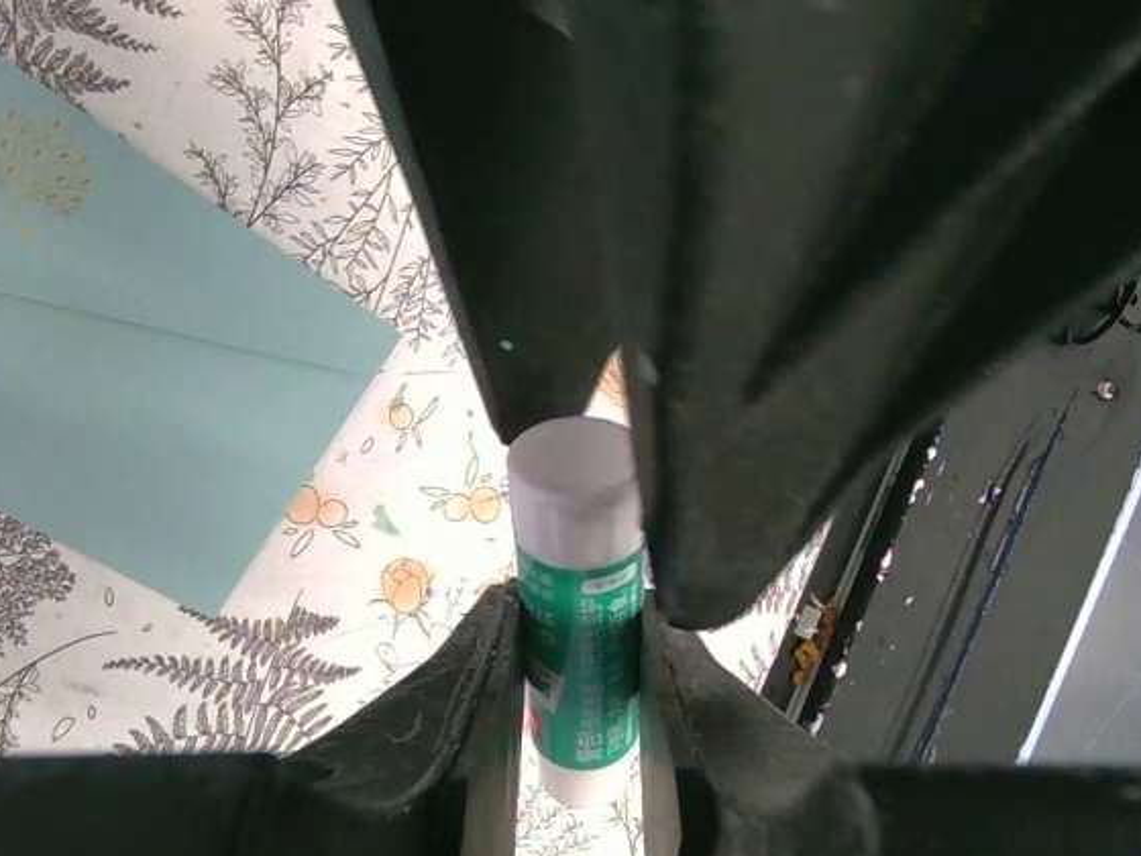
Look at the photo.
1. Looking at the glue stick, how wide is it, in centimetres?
1.7 centimeters.
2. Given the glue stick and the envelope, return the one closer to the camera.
The glue stick.
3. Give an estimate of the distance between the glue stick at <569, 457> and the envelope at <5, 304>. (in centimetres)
21.3 centimeters.
